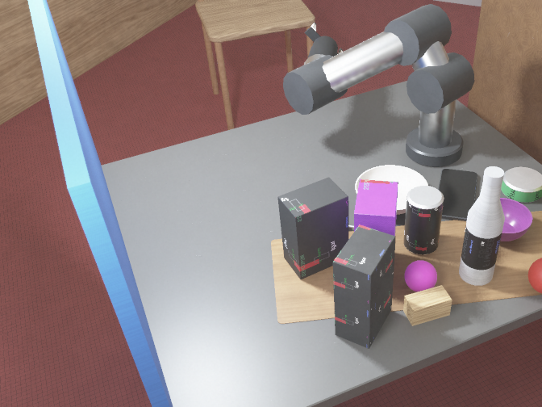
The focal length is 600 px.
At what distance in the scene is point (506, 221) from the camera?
3.858 feet

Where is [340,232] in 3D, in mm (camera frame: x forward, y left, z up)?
(1093, -127, -53)

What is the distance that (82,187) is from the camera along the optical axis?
1.786 feet

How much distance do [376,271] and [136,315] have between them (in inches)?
14.99

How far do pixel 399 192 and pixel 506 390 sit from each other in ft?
2.302

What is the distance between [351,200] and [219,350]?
446 millimetres

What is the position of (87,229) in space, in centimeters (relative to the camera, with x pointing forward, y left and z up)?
(57.2, 17.1, -2.4)

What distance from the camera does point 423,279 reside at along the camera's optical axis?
1.029 meters

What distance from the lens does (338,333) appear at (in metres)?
1.005

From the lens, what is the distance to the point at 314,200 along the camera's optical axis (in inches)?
41.25

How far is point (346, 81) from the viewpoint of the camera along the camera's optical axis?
4.195 ft

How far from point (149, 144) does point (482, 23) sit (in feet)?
5.021

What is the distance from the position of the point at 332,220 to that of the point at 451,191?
0.337 m

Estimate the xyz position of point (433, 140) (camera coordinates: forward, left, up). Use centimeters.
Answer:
(132.8, -36.1, 13.9)

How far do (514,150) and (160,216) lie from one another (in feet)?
2.664

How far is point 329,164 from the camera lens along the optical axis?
1386 mm

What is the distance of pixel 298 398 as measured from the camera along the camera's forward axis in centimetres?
92.9

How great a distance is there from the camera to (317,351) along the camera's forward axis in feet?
3.254
